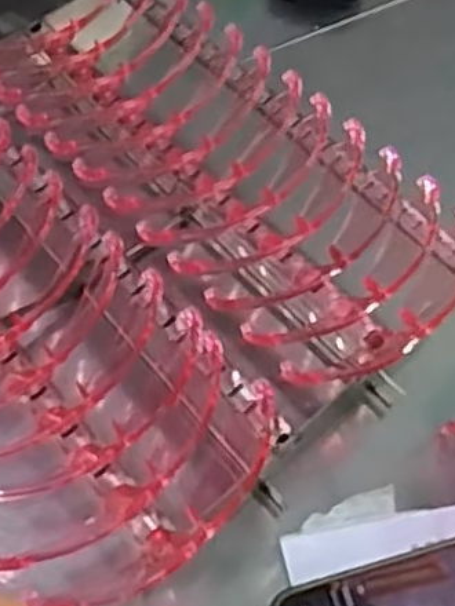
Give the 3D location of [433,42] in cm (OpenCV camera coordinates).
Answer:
(15.7, -19.9, 65.7)

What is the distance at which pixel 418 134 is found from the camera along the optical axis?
61.2 cm

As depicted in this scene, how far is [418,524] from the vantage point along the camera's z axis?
0.48m

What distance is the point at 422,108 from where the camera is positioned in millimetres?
621

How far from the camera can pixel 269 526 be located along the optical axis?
18.81 inches

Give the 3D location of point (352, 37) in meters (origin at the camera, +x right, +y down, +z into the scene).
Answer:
(0.096, -0.202, 0.653)

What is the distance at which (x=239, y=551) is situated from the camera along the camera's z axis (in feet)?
1.56

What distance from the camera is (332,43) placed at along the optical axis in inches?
25.41

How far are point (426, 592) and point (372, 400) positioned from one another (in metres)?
0.10

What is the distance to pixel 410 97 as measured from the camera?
0.62 meters

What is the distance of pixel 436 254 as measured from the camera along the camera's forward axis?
496mm

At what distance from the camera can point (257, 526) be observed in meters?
0.48

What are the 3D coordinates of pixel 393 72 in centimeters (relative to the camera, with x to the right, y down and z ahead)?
(12.3, -17.1, 63.8)
